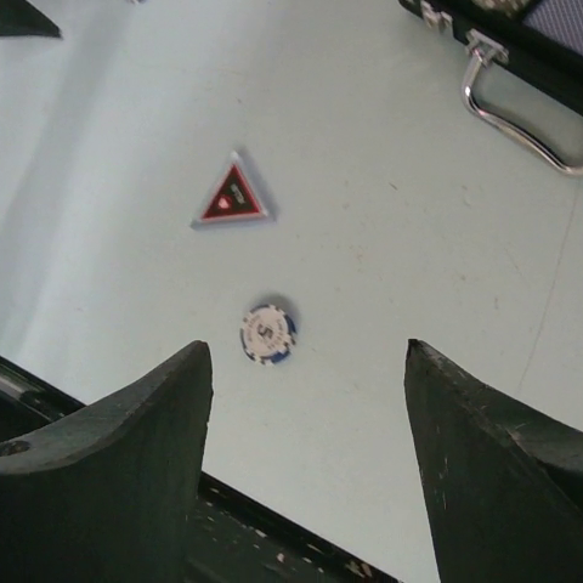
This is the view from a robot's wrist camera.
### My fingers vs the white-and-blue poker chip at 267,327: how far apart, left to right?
Left: 1.2 inches

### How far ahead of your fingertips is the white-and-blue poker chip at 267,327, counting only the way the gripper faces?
Approximately 5.5 inches

